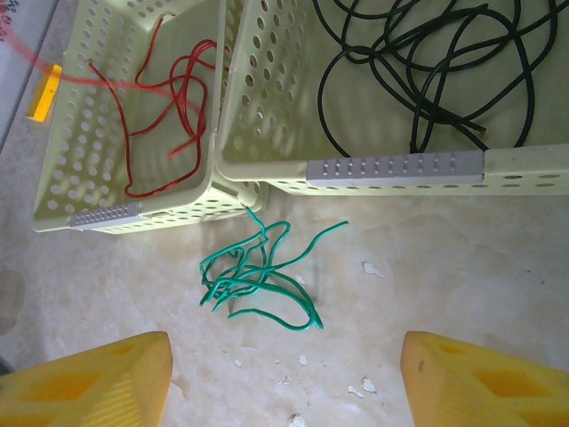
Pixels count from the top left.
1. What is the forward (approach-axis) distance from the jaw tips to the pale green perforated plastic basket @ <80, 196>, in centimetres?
25.2 cm
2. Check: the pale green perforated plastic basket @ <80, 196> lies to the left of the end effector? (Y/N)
Y
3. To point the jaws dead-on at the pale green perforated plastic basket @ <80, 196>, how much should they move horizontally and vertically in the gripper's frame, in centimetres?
left: 20.3 cm, down: 5.9 cm
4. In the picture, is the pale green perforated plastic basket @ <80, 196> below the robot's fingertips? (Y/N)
N
